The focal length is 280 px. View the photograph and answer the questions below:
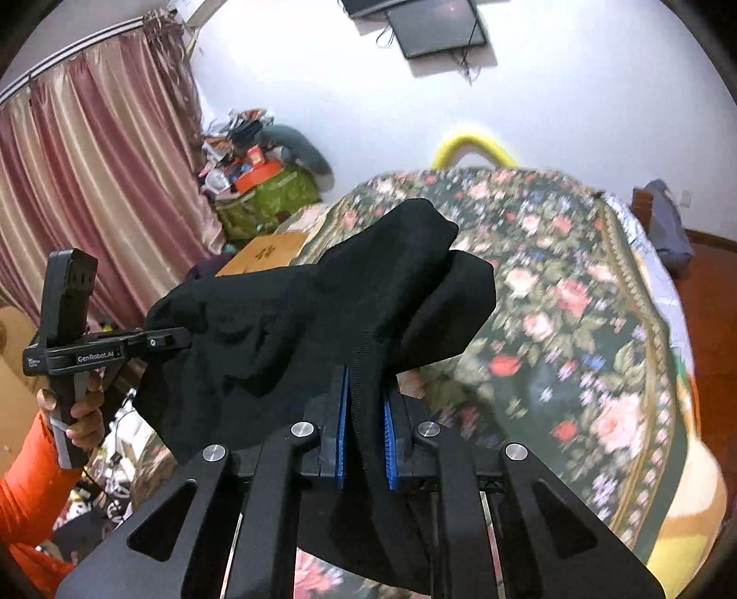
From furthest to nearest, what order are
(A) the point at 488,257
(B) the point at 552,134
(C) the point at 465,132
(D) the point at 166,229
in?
1. (D) the point at 166,229
2. (C) the point at 465,132
3. (B) the point at 552,134
4. (A) the point at 488,257

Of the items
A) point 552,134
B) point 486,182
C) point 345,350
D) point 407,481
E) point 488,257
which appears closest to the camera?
point 407,481

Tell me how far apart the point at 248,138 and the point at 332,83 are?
1.897 ft

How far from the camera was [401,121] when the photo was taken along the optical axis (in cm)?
124.2

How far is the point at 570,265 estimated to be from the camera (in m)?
0.304

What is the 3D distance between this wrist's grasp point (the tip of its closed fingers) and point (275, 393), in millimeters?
71

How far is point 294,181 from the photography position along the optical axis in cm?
160.5

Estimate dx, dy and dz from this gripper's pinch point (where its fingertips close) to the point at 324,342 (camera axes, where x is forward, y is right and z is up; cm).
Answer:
(3.2, -2.1, 1.6)

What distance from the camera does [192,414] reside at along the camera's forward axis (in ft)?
0.603

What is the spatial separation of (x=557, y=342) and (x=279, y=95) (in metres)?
1.896

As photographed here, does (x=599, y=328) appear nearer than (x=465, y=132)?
Yes

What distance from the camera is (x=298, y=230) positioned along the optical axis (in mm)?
1020

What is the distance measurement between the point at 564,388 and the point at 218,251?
1.941 meters

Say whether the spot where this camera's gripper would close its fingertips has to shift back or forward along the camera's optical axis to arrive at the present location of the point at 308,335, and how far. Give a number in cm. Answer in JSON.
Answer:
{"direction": "forward", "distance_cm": 4.6}

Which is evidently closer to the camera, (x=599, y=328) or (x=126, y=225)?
(x=599, y=328)

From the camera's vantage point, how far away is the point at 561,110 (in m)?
0.805

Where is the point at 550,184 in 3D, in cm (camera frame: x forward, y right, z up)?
(48.0, 41.6, 26.5)

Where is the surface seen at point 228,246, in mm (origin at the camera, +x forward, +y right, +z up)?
(1798, -908, 412)

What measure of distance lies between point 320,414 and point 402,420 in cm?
2.7

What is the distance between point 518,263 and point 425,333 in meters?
0.299

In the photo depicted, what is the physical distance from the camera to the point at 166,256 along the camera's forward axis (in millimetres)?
1438

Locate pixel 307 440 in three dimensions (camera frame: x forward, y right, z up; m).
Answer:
(0.075, -0.015, -0.039)

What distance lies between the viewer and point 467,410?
0.737 ft

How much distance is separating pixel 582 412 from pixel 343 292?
9.05 inches

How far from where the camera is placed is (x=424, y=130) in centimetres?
122.8

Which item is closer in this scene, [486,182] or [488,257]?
[488,257]

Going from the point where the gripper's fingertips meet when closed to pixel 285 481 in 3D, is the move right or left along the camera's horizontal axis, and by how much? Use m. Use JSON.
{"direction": "left", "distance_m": 0.020}
